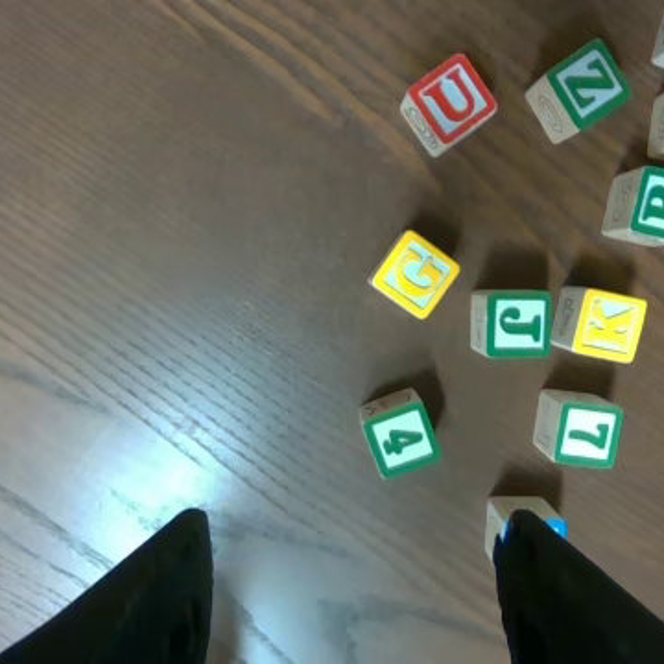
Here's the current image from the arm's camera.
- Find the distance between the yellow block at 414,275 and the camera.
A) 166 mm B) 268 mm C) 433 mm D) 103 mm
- B) 268 mm
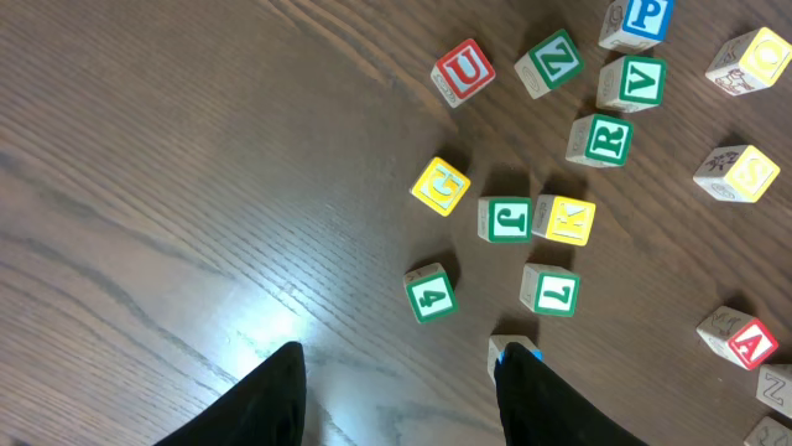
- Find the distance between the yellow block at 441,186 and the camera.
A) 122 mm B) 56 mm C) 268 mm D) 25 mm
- C) 268 mm
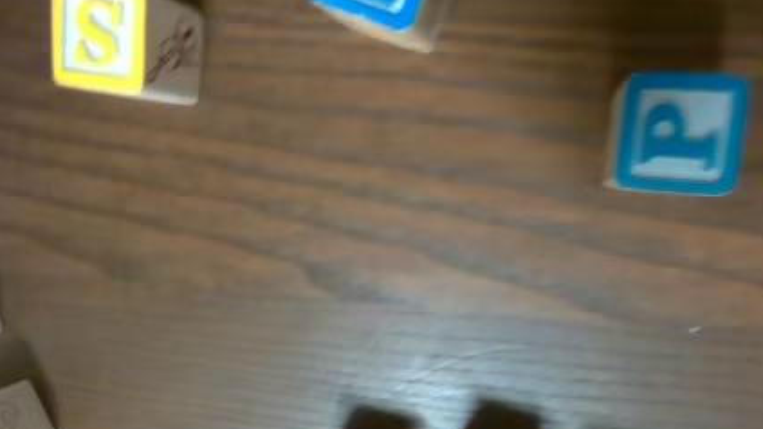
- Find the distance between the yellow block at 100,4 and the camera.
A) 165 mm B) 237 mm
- A) 165 mm
